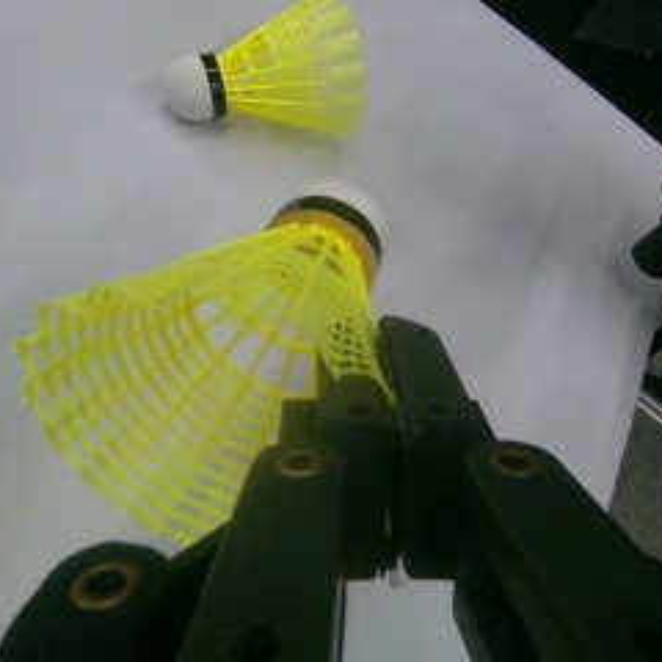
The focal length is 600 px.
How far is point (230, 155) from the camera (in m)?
0.267
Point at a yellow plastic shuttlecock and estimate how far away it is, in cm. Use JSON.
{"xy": [282, 75], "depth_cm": 25.5}
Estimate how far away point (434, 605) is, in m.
0.202
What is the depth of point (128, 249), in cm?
22.3
